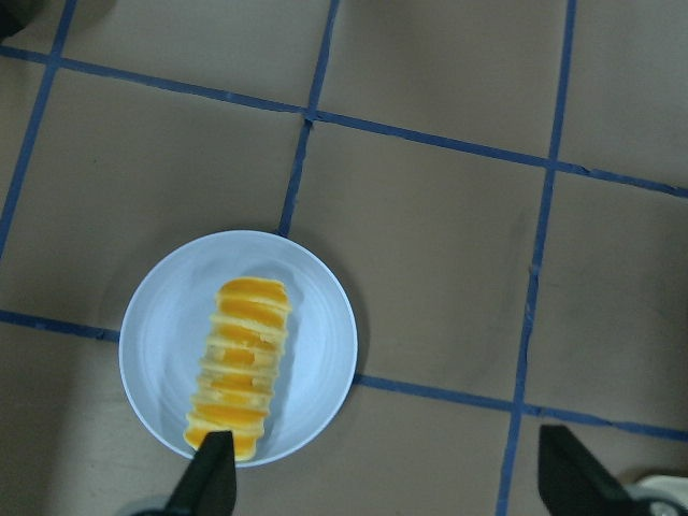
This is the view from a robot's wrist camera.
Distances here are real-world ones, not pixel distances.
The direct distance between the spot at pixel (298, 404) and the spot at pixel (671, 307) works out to 36.7 cm.
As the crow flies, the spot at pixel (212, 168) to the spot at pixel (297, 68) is 12.7 cm.
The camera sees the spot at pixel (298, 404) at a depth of 44.0 cm.
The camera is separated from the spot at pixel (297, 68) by 48.0 cm.
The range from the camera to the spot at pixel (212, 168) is 46.3 cm.
